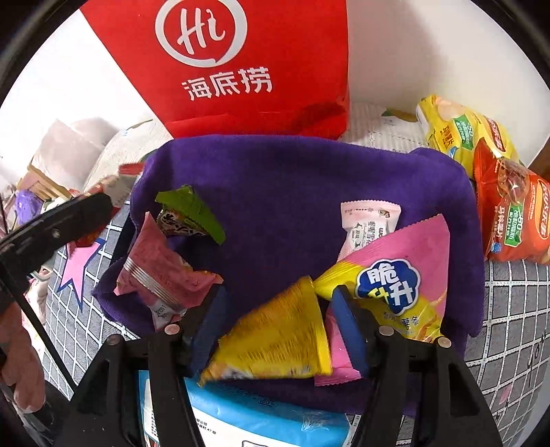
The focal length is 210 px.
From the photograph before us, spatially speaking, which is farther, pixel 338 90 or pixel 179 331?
pixel 338 90

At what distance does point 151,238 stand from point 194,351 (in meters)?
0.11

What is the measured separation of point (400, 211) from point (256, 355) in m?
0.16

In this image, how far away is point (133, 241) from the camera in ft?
0.61

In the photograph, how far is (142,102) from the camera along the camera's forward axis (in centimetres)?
28.9

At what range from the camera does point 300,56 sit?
12.0cm

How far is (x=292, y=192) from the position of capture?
0.19 metres

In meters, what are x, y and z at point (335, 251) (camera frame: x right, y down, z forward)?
(0.046, 0.014, 0.168)

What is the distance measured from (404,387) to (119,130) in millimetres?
603

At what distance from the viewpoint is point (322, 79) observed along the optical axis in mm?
138

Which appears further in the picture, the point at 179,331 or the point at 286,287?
the point at 286,287

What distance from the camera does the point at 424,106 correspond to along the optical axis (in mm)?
182

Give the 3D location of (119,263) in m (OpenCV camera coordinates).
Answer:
(-0.165, 0.031, 0.171)

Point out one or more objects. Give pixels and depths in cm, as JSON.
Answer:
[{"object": "yellow snack packet", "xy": [275, 340], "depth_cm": 11.3}, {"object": "pink packet", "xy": [161, 271], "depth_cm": 13.6}, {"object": "green packet", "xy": [189, 214], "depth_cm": 16.1}, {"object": "bin", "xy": [275, 172], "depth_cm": 19.7}, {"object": "small white packet", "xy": [369, 223], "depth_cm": 15.3}, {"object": "pink-and-yellow chip bag", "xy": [395, 285], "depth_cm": 10.1}]

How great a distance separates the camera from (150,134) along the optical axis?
0.30 meters

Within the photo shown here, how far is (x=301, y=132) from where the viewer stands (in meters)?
0.20

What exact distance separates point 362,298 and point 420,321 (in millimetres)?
38

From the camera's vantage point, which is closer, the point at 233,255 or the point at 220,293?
the point at 220,293
